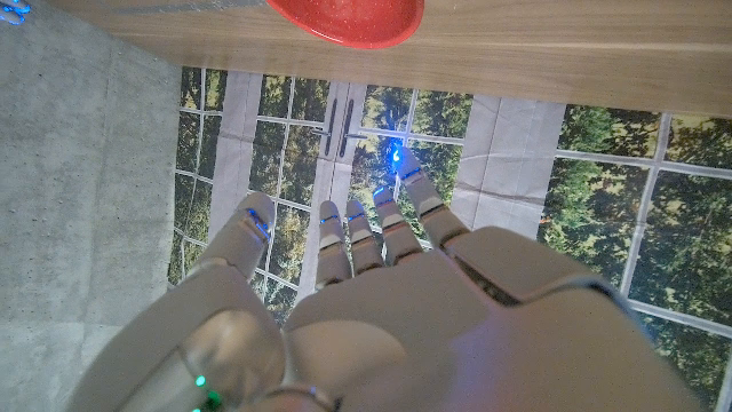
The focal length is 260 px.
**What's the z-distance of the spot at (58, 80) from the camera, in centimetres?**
around 64.5 centimetres

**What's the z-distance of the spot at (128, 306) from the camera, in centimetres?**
around 89.3 centimetres

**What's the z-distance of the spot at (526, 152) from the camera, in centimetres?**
around 45.3 centimetres

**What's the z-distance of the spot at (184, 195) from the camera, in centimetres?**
around 89.8 centimetres

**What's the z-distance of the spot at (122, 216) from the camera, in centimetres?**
around 82.0 centimetres

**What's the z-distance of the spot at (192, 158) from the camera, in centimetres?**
around 86.9 centimetres

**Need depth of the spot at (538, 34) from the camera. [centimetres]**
around 29.0 centimetres

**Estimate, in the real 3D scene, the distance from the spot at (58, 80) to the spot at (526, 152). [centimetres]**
around 109.0 centimetres

